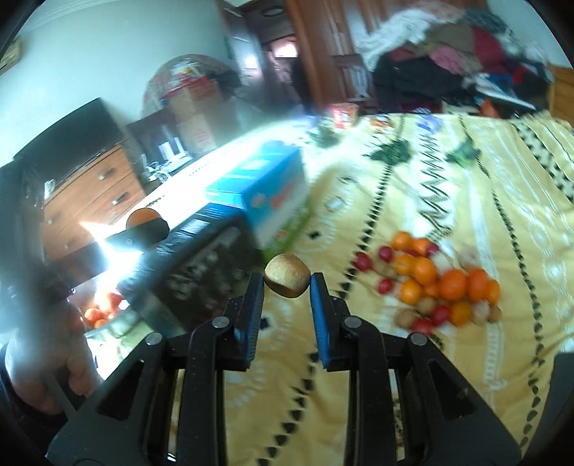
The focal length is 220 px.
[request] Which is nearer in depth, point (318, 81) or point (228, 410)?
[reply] Point (228, 410).
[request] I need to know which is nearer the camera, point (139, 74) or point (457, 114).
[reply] Point (457, 114).
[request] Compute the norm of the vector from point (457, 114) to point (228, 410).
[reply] Approximately 1450 millimeters.
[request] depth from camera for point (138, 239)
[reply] Approximately 140 millimeters.
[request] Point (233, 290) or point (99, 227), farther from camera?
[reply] Point (99, 227).
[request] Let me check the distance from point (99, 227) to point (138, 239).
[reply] Approximately 1330 millimeters.
